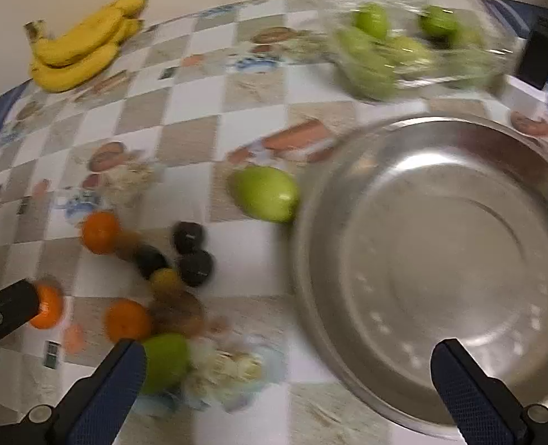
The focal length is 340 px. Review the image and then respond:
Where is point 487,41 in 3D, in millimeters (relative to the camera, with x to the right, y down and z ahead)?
(226, -201, 277)

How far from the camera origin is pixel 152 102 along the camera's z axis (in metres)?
0.366

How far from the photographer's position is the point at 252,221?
0.269 m

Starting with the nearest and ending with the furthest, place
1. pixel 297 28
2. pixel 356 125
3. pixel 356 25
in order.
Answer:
pixel 356 125 < pixel 356 25 < pixel 297 28

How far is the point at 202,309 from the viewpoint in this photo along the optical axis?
244mm

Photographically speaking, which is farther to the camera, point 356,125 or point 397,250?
point 356,125

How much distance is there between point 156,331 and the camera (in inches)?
9.54

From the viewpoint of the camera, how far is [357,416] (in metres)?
0.189

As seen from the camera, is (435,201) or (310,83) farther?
(310,83)

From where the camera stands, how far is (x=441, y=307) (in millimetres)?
210

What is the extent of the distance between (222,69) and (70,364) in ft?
1.127

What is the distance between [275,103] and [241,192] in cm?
12.2

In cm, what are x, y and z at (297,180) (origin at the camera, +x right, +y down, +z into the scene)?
(1.9, -3.4, 27.8)

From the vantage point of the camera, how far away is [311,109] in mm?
311

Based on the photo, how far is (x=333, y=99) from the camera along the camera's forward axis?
31.2 centimetres

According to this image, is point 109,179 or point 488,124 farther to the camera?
point 109,179

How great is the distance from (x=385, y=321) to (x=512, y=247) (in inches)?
4.66

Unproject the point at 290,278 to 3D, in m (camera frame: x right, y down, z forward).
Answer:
(0.012, 0.040, 0.242)

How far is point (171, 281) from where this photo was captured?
236 mm

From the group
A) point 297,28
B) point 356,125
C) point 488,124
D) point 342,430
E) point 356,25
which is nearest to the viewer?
point 342,430

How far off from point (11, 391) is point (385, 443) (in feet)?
1.142

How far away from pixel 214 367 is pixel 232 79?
290 mm

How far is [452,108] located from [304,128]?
146mm
